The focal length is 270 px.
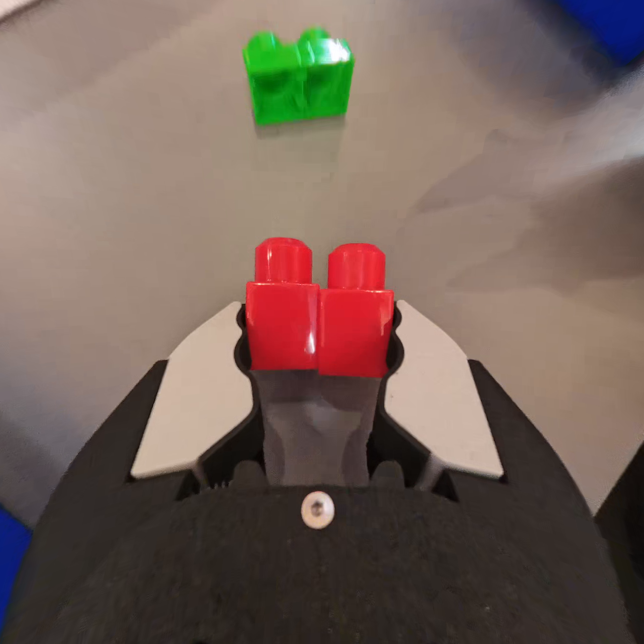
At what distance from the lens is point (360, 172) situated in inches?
7.30

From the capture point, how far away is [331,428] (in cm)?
15.8

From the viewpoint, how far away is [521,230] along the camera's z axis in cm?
19.0

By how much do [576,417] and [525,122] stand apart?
0.215 meters

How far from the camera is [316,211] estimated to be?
0.583 feet

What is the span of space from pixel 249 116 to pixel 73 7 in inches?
5.49

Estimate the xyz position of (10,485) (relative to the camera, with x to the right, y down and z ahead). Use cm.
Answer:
(-15.8, 8.3, 13.8)

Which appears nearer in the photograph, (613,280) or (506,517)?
(506,517)

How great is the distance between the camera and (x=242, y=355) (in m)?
0.097

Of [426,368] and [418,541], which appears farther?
[426,368]

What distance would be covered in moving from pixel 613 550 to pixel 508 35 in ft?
1.250

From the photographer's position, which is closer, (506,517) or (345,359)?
(506,517)

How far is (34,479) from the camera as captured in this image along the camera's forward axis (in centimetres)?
13.9

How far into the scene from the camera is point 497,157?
198 mm

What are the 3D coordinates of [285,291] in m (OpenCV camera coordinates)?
(-0.015, -0.013, 0.113)

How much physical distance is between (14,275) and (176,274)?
0.286 feet

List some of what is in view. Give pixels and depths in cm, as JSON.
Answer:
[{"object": "green block", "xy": [299, 74], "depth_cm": 16.0}, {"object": "red blocks", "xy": [322, 329], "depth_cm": 11.4}]

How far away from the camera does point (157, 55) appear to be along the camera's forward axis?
0.603ft
